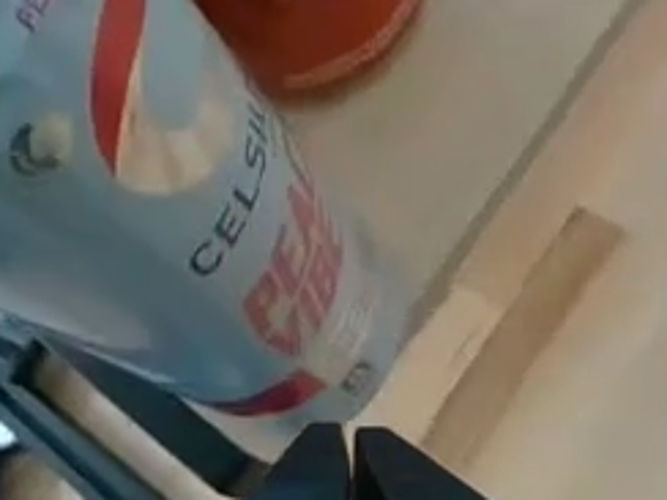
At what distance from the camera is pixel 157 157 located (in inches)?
4.44

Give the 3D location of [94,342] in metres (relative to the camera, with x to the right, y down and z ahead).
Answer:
(-0.038, 0.015, 0.136)

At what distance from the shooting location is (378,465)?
0.295 ft

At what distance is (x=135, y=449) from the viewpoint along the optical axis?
390 mm

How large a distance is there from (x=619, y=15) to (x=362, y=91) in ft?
0.219

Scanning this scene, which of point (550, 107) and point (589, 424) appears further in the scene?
point (589, 424)

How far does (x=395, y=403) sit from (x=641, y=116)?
0.153m

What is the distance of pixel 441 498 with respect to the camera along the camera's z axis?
0.082 metres

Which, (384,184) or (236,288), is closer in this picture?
(236,288)

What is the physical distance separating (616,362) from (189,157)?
0.260m

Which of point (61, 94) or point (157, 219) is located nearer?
point (61, 94)

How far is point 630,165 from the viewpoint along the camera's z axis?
0.365m

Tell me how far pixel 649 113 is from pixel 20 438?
12.05 inches

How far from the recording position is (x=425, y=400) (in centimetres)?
35.7

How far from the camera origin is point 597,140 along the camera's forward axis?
0.373m

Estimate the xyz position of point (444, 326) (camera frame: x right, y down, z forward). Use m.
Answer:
(0.044, 0.032, 0.365)

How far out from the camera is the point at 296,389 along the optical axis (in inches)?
6.92
